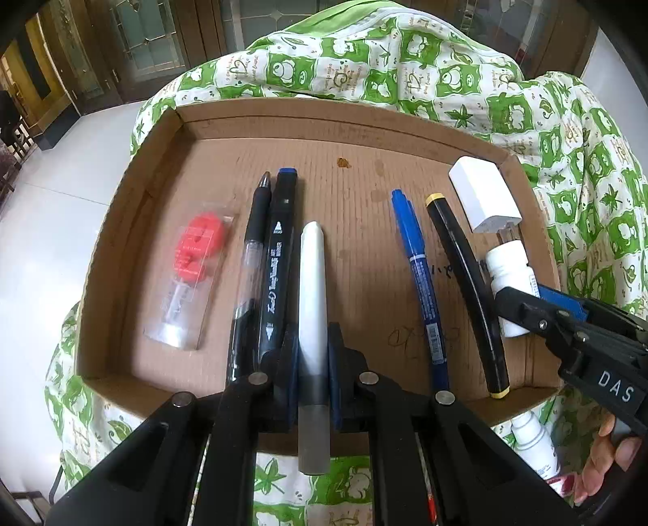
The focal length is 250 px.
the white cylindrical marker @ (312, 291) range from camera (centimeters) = 11.6
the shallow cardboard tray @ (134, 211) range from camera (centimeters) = 13.0
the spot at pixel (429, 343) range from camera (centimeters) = 12.5
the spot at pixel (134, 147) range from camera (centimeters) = 23.2
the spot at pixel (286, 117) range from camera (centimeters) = 16.4
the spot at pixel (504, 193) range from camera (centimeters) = 14.4
